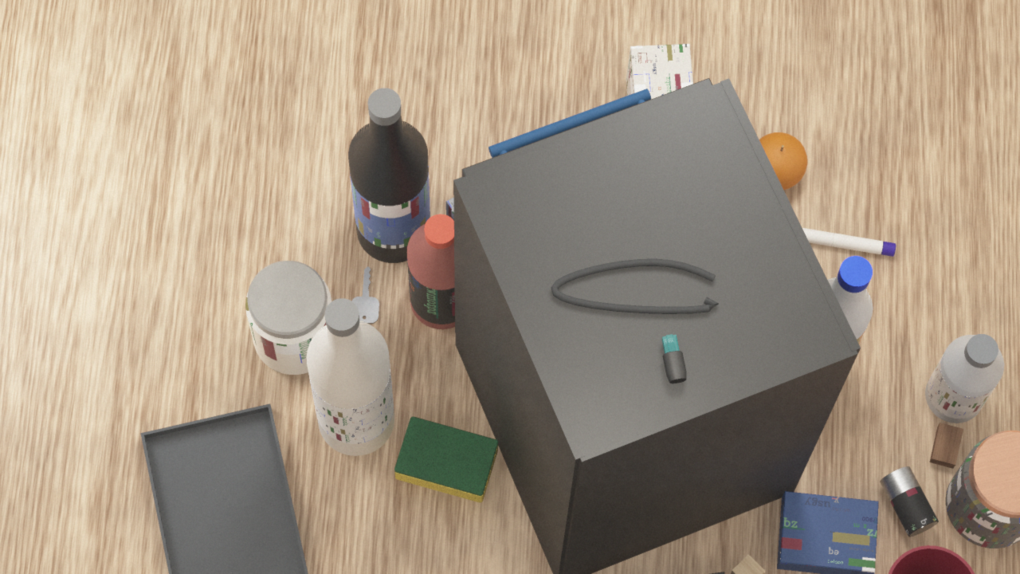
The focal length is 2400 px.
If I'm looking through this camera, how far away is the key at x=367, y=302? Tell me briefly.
Roughly 2.42 meters from the viewpoint.
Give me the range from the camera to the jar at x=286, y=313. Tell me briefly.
Somewhere near 2.30 meters.
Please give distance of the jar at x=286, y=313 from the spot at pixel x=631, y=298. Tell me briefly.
~0.44 meters
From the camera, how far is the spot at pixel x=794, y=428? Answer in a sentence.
I'd say 2.12 meters.
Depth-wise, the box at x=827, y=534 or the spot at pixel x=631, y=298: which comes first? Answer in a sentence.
It's the spot at pixel x=631, y=298.
